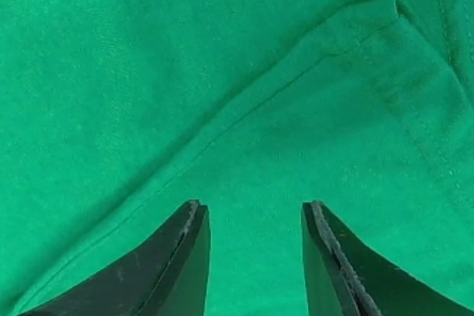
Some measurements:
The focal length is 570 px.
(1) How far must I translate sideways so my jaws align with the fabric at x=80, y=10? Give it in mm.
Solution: left: 48 mm
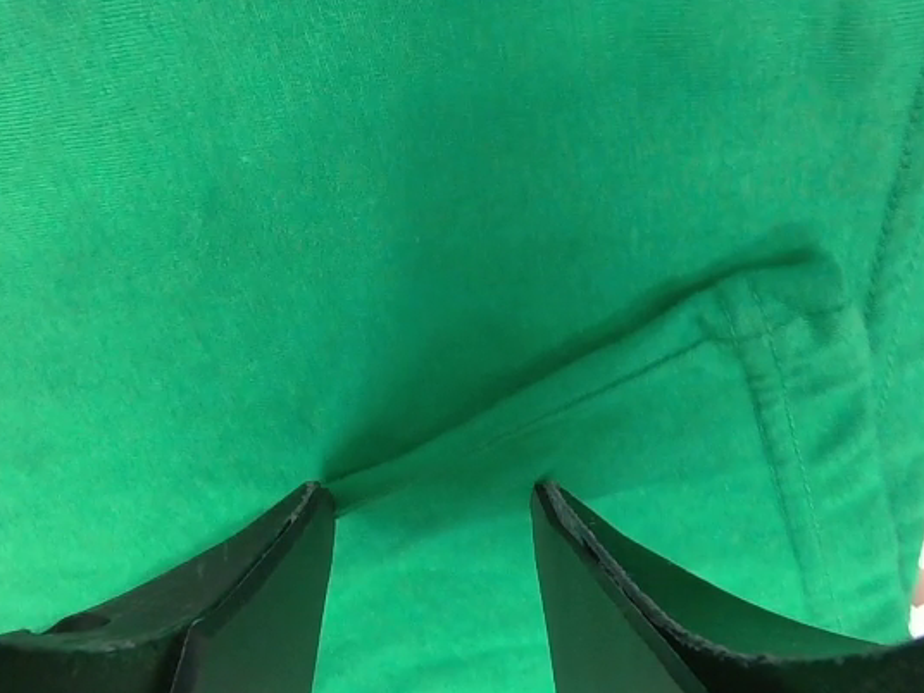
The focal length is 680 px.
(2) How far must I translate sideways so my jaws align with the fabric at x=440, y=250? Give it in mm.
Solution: right: 2 mm
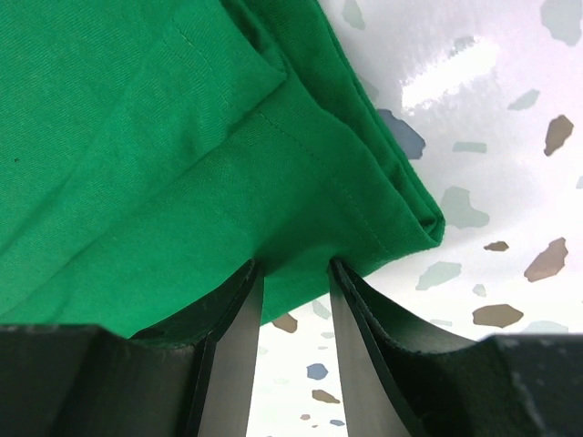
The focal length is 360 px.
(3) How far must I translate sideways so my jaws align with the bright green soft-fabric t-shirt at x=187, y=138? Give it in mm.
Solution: left: 37 mm
